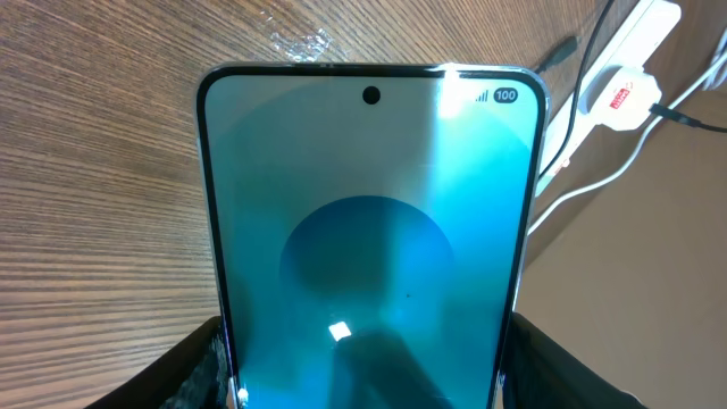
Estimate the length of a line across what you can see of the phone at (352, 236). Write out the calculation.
Physical span ~ 6.8 cm
Opposite edges: (211, 236), (525, 236)
Apparent span = 525 - 211 = 314 px
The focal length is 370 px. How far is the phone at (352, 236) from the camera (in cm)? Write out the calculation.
Depth = focal length * physical span / apparent span = 370 * 6.8 / 314 = 8.0 cm
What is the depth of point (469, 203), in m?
0.077
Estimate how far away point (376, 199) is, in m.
0.077
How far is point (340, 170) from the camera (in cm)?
7.5
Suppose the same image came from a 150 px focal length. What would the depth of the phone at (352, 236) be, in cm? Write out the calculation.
Depth = focal length * physical span / apparent span = 150 * 6.8 / 314 = 3.2 cm
